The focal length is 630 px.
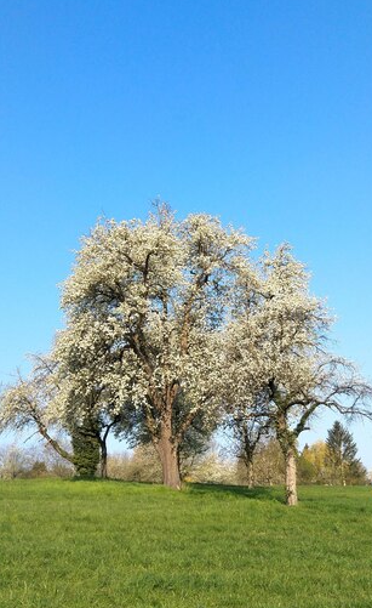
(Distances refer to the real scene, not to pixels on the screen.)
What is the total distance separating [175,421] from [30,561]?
3395 cm

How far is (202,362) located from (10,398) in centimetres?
2838

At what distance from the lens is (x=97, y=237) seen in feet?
136

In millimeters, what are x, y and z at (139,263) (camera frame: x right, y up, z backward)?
(-2975, 2582, -40504)

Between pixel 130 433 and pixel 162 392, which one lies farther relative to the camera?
pixel 130 433

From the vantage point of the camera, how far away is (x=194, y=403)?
41.1 m

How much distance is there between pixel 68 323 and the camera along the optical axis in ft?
138

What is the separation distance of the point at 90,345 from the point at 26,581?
27.8 m

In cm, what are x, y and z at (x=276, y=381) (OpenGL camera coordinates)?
(462, -394, -3181)

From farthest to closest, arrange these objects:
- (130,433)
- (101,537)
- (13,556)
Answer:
1. (130,433)
2. (101,537)
3. (13,556)

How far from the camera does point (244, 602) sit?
32.2 ft

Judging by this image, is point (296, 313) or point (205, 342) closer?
point (296, 313)

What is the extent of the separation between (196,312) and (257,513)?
63.4 feet

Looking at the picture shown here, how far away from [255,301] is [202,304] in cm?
505

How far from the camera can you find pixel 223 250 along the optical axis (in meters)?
43.2

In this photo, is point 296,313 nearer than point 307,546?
No

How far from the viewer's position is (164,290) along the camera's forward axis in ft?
139

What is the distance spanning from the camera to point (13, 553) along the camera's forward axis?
46.8 feet

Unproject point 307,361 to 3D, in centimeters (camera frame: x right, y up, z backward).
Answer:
(621, -292, -3207)

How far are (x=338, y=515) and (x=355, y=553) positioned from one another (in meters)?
11.5

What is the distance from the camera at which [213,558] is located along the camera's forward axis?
14045mm

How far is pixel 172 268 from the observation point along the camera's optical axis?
40.8m

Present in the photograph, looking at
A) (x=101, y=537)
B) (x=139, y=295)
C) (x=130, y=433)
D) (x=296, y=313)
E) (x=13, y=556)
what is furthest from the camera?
(x=130, y=433)
